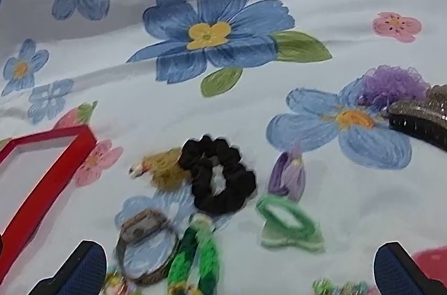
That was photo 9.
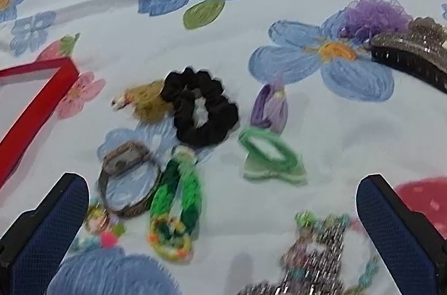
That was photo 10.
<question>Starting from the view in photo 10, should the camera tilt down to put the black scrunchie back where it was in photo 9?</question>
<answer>no</answer>
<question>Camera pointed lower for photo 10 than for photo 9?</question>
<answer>yes</answer>
